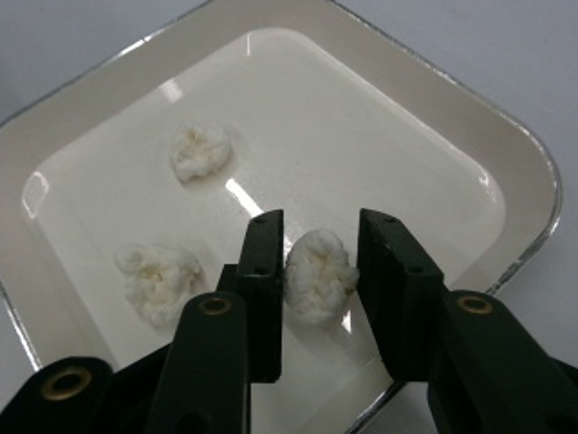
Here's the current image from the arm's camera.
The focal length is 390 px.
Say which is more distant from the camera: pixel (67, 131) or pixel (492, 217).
Pixel (67, 131)

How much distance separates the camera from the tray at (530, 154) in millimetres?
117 mm

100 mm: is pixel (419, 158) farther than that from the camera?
Yes

